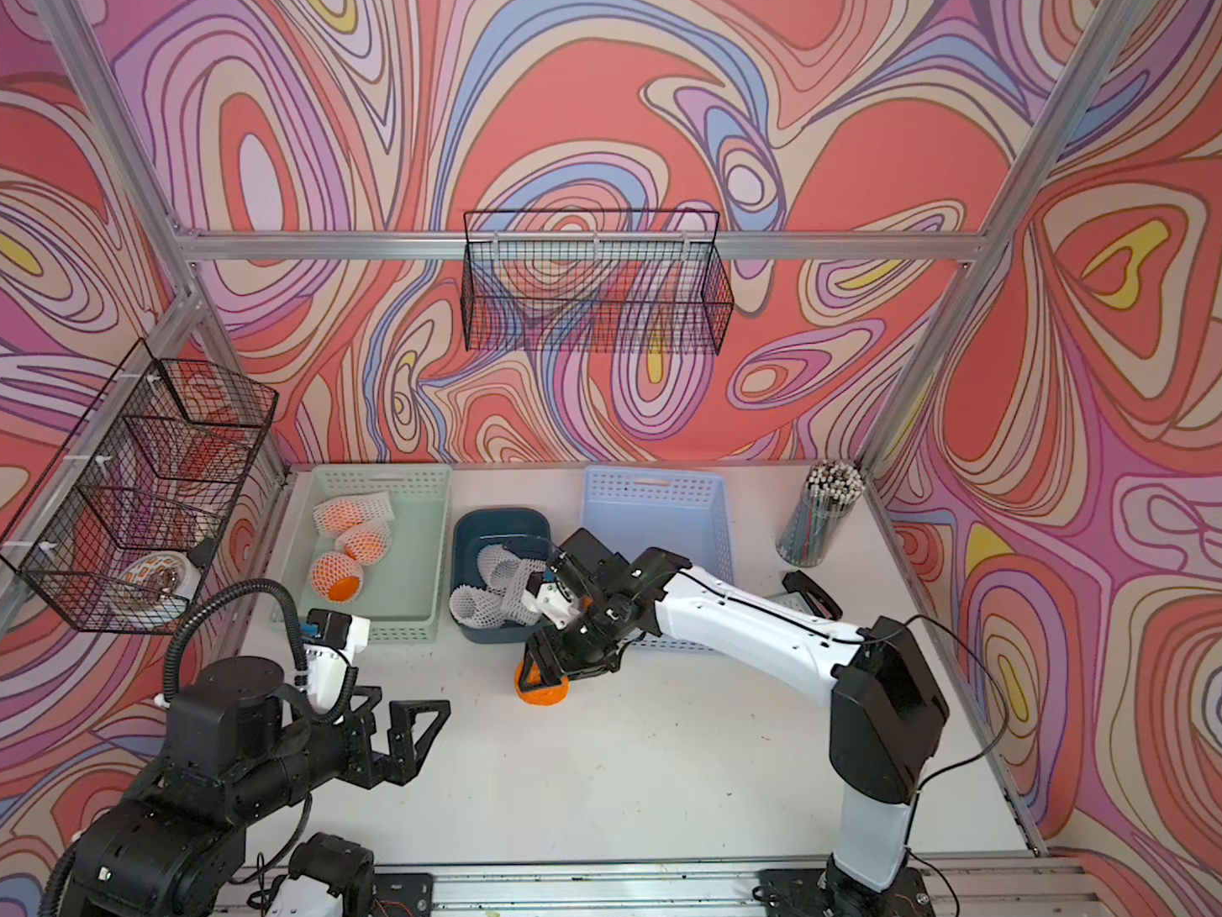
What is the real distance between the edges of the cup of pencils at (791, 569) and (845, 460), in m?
0.209
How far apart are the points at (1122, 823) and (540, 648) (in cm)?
70.6
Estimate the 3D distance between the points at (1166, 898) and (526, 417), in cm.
107.0
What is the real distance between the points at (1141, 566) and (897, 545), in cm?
47.3
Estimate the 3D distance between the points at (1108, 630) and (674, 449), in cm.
71.3
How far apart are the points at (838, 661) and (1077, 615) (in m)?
0.513
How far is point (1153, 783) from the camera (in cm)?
68.0
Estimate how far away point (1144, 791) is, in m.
0.686
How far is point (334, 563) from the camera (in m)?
0.984
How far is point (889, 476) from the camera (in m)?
1.200
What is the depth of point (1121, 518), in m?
0.709
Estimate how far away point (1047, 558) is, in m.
0.814
